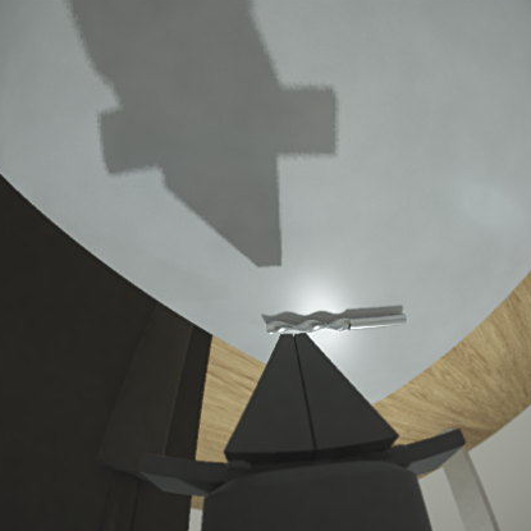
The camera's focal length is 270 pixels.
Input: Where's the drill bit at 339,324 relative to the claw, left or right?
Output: right
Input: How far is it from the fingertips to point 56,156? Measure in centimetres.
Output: 13.3 cm
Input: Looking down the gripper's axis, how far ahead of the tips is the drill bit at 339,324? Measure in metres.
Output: 0.022 m
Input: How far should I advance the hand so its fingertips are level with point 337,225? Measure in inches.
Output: 1.0 in
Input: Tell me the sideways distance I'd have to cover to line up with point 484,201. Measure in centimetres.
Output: 10.3 cm to the right
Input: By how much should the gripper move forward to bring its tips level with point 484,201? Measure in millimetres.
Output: 28 mm
